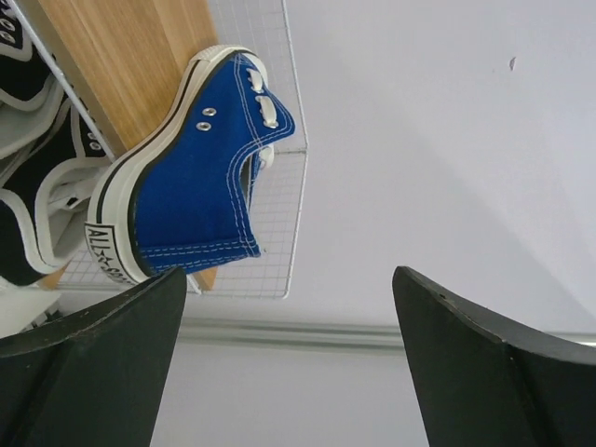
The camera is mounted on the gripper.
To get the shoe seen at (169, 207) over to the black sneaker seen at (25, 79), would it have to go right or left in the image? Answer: left
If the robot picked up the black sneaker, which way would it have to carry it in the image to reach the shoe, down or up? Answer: down
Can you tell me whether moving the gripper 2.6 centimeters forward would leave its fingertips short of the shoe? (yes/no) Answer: yes
